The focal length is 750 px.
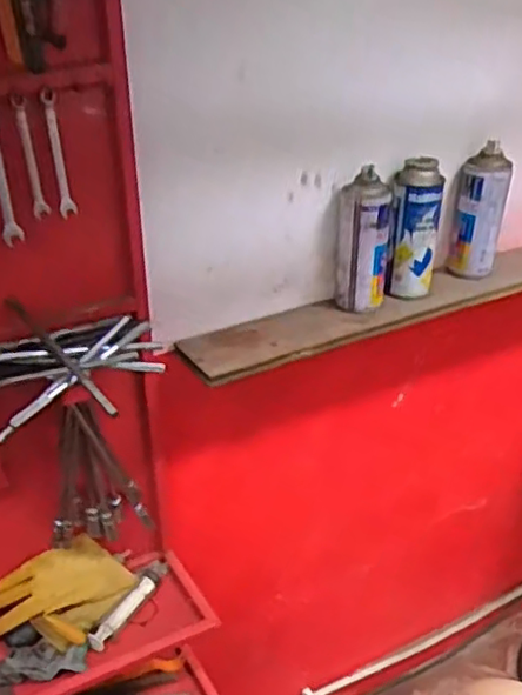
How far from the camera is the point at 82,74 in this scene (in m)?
0.759

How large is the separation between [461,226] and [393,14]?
29.5 centimetres

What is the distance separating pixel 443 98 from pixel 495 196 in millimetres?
145

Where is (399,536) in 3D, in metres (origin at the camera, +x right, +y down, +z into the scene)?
(0.269, 0.369, 1.436)

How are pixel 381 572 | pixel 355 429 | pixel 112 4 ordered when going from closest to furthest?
pixel 112 4 → pixel 355 429 → pixel 381 572

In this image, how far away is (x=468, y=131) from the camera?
1059 mm

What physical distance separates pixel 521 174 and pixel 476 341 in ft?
0.892

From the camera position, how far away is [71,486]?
0.912 metres

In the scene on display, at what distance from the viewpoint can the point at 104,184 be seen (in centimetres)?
84.3

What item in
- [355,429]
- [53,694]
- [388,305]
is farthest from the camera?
[355,429]

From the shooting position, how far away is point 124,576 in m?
0.995

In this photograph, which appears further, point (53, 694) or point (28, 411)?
point (53, 694)

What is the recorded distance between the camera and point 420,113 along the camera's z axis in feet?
3.308

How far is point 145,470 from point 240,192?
375mm

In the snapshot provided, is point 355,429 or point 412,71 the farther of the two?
point 355,429

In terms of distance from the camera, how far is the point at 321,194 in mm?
981

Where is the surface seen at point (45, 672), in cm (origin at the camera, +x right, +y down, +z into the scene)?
(-27.6, 41.4, 90.9)

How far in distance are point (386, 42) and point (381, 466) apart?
66.4 cm

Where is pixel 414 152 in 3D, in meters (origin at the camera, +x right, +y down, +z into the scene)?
(0.196, -0.244, 1.021)

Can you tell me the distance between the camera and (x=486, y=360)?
4.326 ft

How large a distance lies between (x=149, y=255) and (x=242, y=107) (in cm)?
19.2

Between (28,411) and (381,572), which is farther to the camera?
(381,572)

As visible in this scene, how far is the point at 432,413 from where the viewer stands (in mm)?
1307
